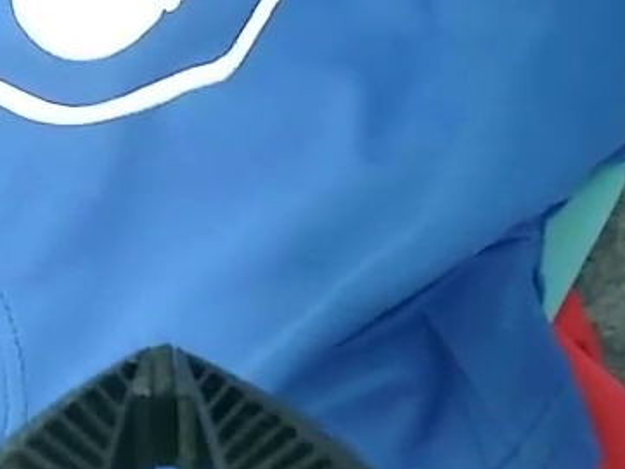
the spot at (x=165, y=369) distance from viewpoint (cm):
12.7
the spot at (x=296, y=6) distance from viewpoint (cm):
18.2
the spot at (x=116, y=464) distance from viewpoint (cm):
10.4
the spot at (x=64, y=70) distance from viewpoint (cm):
17.8
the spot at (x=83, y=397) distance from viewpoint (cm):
11.5
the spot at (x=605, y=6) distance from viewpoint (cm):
17.7
